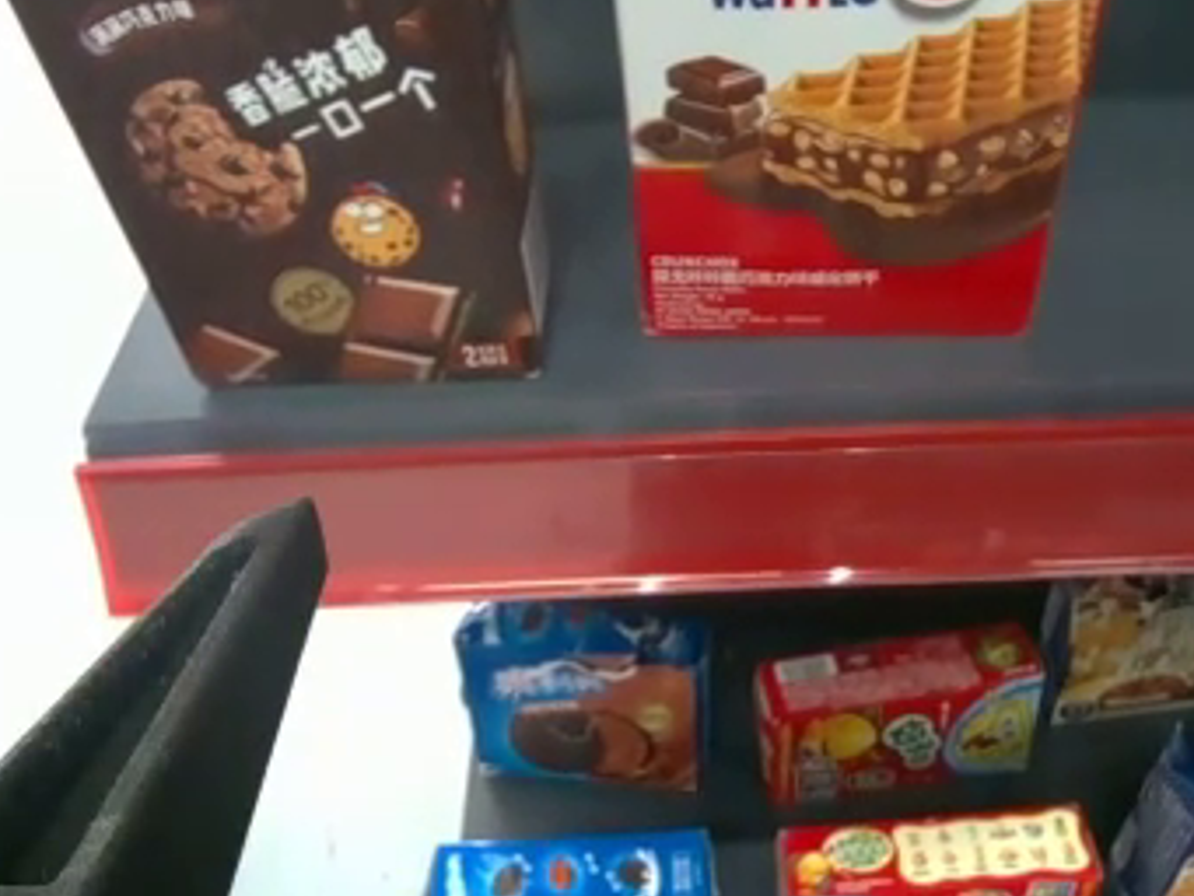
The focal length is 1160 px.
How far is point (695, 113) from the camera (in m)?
0.23
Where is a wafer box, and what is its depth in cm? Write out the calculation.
Position in the image: (852, 96)
Opposite edges: (632, 154), (1069, 154)
Size in the image = 1069 - 632 = 437 px
True size ≈ 8.9 cm
Distance from the camera = focal length * true size / size in the image = 1160 * 8.9 / 437 = 23.6 cm
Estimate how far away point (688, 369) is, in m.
0.26
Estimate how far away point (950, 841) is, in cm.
53.3
